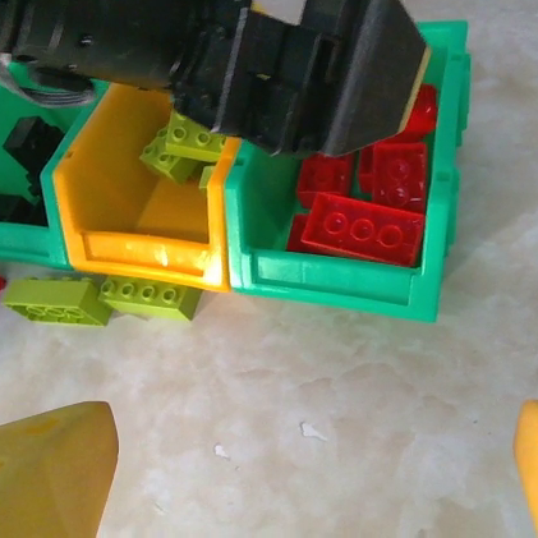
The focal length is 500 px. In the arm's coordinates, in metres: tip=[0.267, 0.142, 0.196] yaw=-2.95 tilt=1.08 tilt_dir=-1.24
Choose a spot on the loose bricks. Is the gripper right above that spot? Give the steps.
Loose bricks: at (55, 299)
Going straight down, the gripper lands at: (407, 522)
Error right in the picture ≈ -0.210 m
Error up in the picture ≈ 0.128 m
Picture right, in the arm's axes = (cos(yaw), sin(yaw)) = (cos(-2.95), sin(-2.95)) = (-0.982, -0.190)
Picture up, in the arm's axes = (-sin(yaw), cos(yaw)) = (0.190, -0.982)
Move = error right * picture right + error up * picture up = -0.210 * (-0.982, -0.190) + 0.128 * (0.190, -0.982) = (0.231, -0.086) m
Goal = tip + move = (0.267, 0.142) + (0.231, -0.086) = (0.498, 0.056) m
Length of the move = sqrt(0.231^2 + (-0.086)^2) = 0.246 m
Lined up (within 0.02 m)? 0.246 >= 0.02, so no
